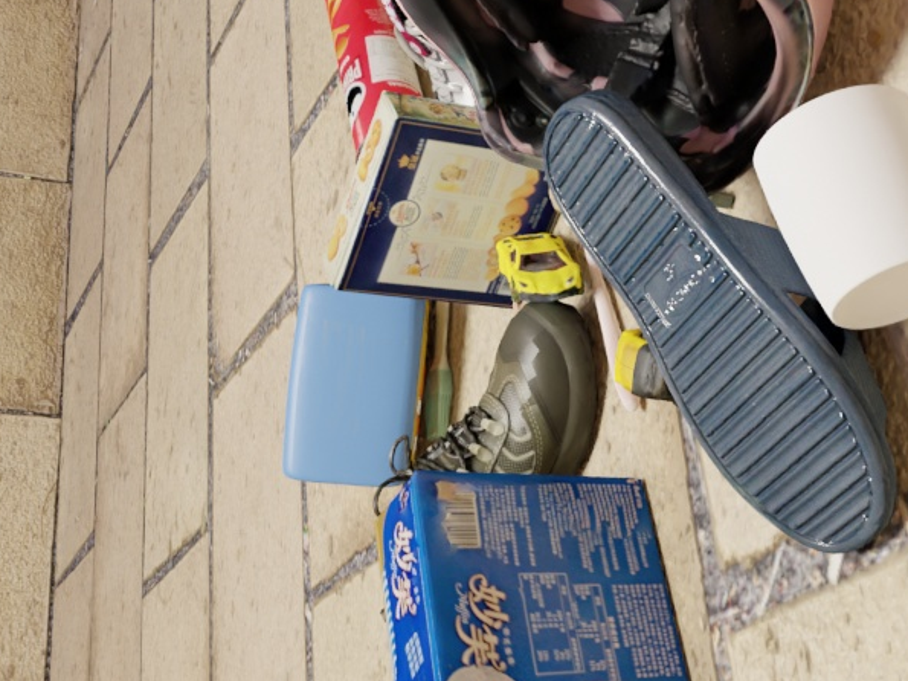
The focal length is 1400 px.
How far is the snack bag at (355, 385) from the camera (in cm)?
116.4
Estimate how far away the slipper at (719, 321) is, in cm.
70.5
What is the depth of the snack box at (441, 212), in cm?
98.2
